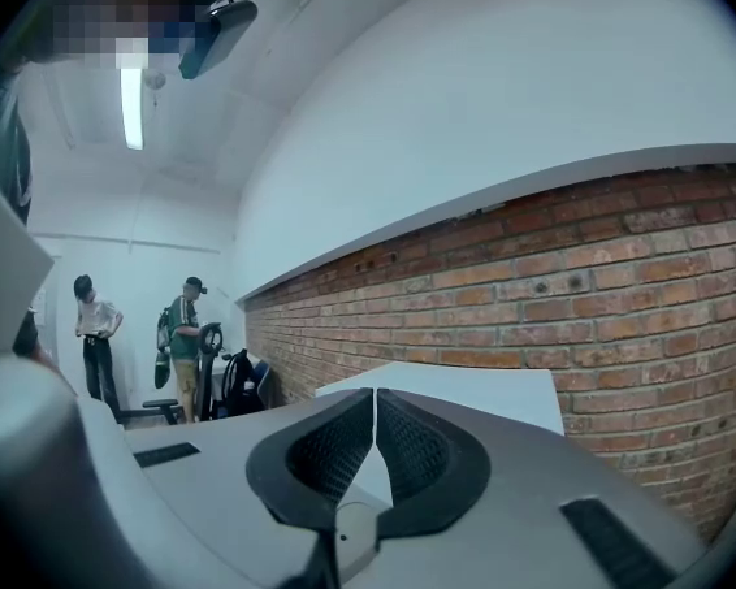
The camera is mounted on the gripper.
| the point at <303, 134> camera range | 112.4 cm |
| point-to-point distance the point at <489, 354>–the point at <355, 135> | 97.7 cm |
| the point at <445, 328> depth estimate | 58.7 cm |
